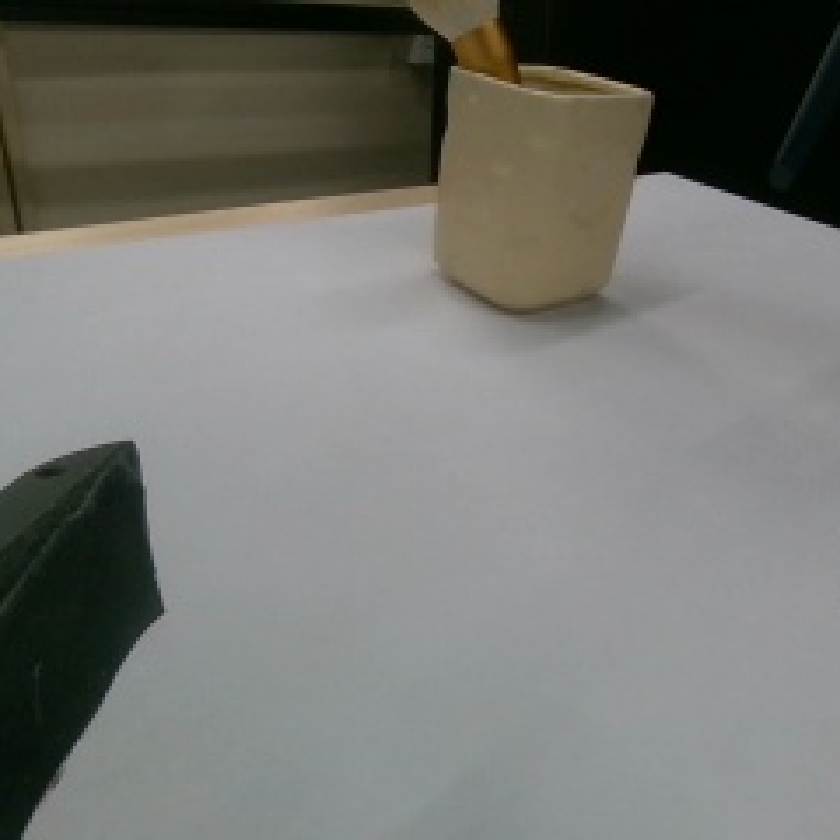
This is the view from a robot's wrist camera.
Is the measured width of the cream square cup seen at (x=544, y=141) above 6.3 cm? Yep.
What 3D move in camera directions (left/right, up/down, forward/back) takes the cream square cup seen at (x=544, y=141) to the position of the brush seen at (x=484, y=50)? Left 2.6 cm, then up 5.0 cm, then forward 1.8 cm.
